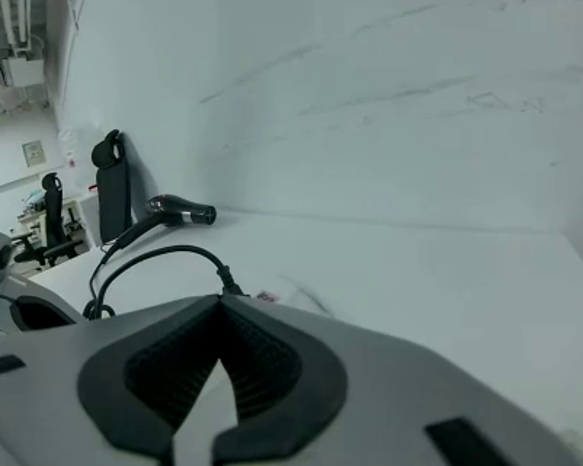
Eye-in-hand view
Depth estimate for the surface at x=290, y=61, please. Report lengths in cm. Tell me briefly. Relative to the camera, the surface at x=290, y=61 sits at a depth of 31.6 centimetres.
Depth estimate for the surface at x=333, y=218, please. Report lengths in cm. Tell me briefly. Relative to the camera, the surface at x=333, y=218 sits at a depth of 42.5 centimetres.
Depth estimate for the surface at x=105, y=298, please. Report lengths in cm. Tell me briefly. Relative to the camera, the surface at x=105, y=298 sits at a depth of 27.0 centimetres.
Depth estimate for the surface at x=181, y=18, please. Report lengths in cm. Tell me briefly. Relative to the camera, the surface at x=181, y=18 sits at a depth of 34.3 centimetres.
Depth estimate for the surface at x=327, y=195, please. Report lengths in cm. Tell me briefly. Relative to the camera, the surface at x=327, y=195 sits at a depth of 41.3 centimetres.
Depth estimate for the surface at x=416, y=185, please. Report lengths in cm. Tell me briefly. Relative to the camera, the surface at x=416, y=185 sits at a depth of 32.7 centimetres.
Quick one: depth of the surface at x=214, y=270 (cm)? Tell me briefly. The surface at x=214, y=270 has a depth from the camera of 33.0 centimetres.
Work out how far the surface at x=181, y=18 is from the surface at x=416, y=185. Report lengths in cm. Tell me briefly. distance from the surface at x=181, y=18 to the surface at x=416, y=185 is roughly 65.1 centimetres
